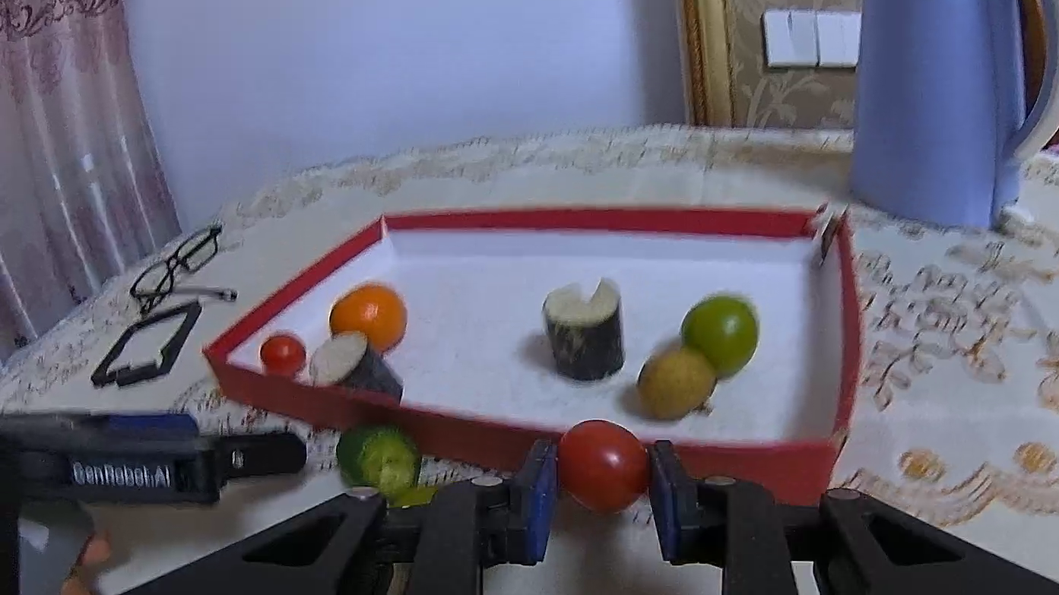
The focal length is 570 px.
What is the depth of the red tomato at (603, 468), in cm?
13.6
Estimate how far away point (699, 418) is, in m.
0.226
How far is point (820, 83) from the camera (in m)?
0.835
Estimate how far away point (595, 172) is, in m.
0.540
